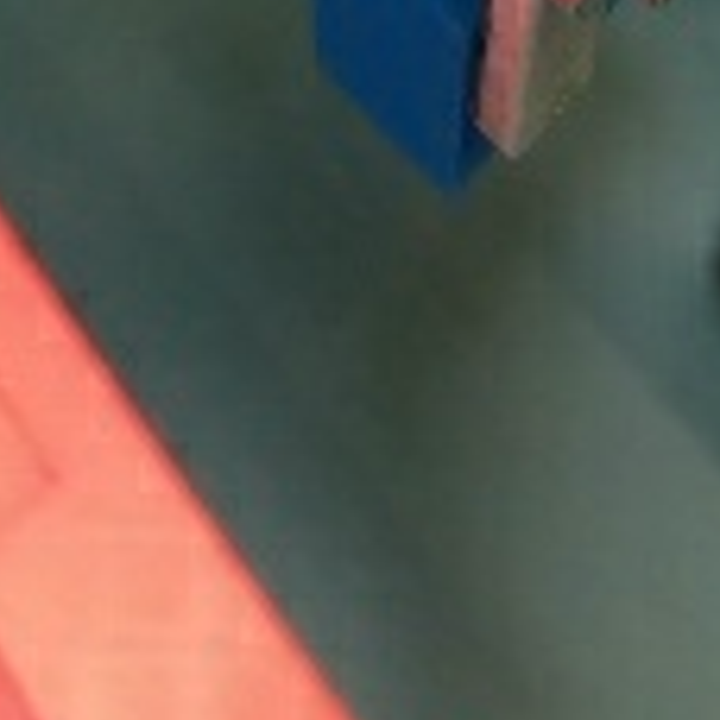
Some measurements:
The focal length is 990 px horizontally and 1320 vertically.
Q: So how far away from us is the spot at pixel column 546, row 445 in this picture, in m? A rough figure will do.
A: 0.21
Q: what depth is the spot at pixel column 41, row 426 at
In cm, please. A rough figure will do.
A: 15
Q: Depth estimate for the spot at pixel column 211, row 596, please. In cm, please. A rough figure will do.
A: 15
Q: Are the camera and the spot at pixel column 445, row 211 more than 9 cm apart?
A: yes
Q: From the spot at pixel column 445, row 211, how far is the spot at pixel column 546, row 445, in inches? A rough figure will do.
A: 2
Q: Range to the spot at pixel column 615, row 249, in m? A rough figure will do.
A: 0.23
